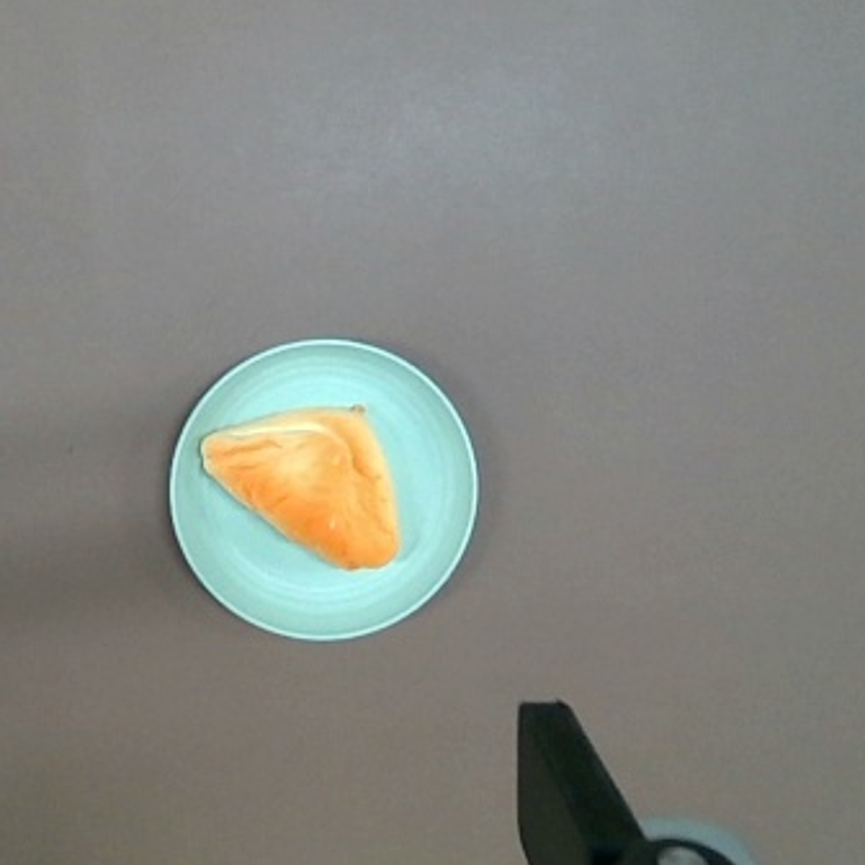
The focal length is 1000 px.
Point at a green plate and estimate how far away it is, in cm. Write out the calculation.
Position in the image: (261, 575)
Opposite edges: (171, 490), (477, 490)
Size in pixels = 477 - 171 = 306 px
Physical size ≈ 20.0 cm
Depth = focal length · physical size / size in pixels = 1000 · 20.0 / 306 = 65.4 cm
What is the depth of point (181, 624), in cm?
66.9
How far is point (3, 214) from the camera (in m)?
0.638
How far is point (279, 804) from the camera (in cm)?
68.5
